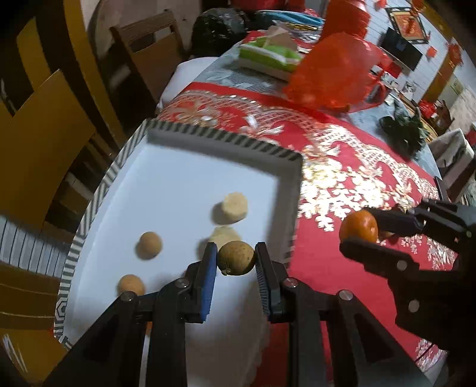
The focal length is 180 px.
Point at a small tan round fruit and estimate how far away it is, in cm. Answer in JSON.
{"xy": [237, 254], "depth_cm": 10.8}
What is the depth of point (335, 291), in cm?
17.7
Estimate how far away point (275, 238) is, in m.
0.198
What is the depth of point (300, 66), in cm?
28.0
